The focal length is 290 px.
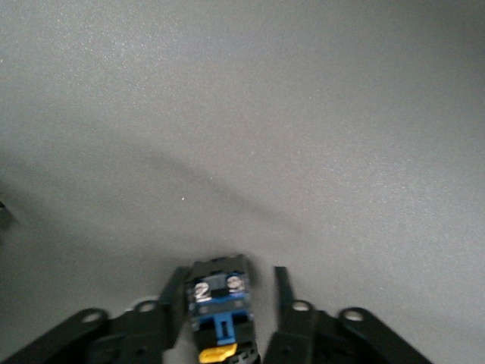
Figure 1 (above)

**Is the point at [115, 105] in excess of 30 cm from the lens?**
No

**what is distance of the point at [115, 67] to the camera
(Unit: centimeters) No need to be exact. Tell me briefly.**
16 cm, roughly.

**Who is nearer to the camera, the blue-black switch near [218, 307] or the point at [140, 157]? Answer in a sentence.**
I'd say the blue-black switch near [218, 307].

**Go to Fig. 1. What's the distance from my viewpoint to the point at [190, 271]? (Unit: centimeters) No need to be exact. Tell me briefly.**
Roughly 17 cm from the viewpoint.

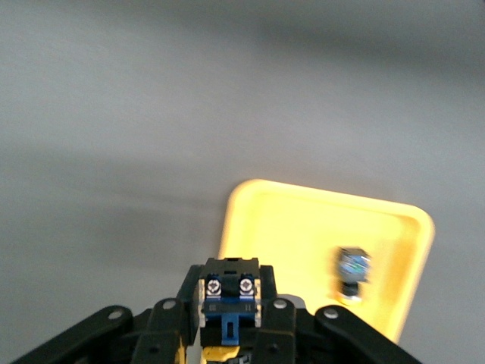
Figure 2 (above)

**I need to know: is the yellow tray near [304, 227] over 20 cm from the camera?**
Yes

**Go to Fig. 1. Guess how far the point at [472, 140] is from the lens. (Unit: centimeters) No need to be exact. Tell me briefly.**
Roughly 18 cm.

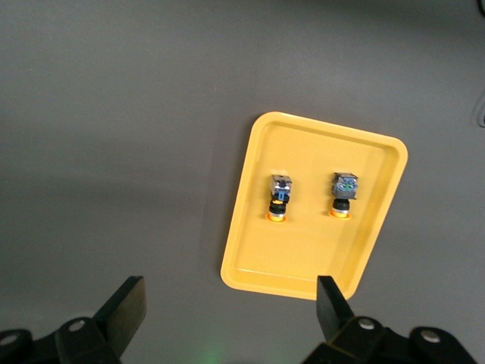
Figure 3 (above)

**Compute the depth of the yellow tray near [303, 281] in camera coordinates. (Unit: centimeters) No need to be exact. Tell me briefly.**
59 cm, roughly.

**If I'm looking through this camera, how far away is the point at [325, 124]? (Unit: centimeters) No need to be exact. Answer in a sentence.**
I'd say 46 cm.

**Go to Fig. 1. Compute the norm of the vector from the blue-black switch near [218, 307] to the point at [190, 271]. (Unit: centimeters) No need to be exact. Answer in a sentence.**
I'd say 3 cm.

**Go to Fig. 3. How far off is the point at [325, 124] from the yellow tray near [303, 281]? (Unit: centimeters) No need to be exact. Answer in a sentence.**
I get 31 cm.

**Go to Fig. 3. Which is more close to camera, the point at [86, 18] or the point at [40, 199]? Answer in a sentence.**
The point at [86, 18] is nearer the lens.

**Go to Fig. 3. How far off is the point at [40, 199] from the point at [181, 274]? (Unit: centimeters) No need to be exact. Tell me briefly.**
Estimated: 29 cm.

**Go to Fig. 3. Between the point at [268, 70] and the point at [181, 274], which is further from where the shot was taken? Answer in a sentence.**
The point at [181, 274] is the farther one.

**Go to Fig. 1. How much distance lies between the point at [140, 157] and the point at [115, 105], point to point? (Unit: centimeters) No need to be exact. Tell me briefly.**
Around 3 cm.

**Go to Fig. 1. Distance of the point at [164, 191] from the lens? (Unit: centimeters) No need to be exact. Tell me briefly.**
Close to 17 cm.

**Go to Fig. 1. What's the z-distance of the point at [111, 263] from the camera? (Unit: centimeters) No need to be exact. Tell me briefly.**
17 cm, roughly.

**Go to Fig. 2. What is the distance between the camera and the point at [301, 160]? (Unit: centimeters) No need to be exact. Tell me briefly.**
Looks like 39 cm.

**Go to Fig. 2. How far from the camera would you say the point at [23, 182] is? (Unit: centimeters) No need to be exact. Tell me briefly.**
Approximately 39 cm.

